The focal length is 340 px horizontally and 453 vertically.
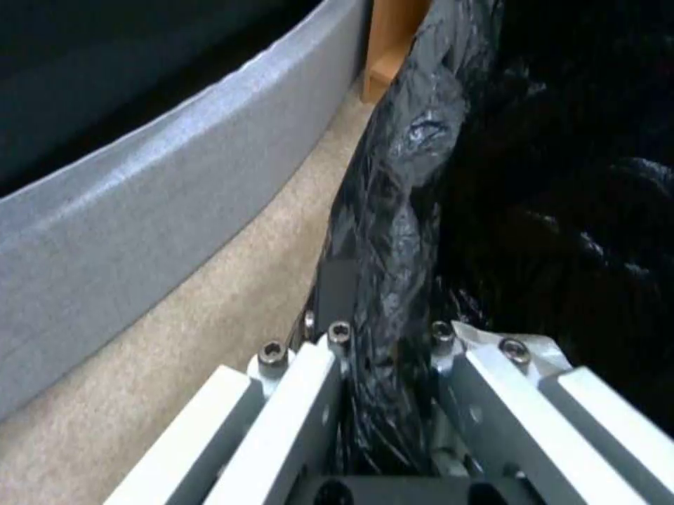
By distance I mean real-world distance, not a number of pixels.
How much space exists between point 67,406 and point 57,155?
23.2 cm

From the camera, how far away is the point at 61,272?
36.5cm

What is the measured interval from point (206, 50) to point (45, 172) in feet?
0.666

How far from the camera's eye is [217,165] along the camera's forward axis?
0.467 m

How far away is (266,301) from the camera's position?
518 millimetres

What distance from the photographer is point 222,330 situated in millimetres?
488

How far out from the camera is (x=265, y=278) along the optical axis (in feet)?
1.765

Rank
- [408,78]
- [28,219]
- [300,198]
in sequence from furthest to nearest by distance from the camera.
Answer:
[300,198]
[28,219]
[408,78]

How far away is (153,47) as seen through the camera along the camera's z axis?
37.3cm

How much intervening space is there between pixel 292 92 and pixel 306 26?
9.7 centimetres

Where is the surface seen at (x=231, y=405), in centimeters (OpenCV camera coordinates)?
(-2.4, 2.7, 7.9)

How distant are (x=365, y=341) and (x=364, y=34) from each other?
76.8 cm

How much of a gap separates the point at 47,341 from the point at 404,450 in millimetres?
465

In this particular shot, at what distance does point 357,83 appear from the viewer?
31.98 inches

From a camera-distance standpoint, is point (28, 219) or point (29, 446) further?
point (29, 446)

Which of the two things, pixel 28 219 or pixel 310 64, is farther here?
pixel 310 64

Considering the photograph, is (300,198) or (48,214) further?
(300,198)

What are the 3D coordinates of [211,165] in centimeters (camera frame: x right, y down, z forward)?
(-16.7, -8.7, 45.9)

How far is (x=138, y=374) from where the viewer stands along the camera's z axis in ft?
1.461

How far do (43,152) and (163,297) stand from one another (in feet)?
0.679

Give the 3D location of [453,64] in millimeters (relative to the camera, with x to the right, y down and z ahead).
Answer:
(38, -47, 113)

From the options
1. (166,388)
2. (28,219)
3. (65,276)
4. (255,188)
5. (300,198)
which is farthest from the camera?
(300,198)

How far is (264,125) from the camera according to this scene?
20.34 inches
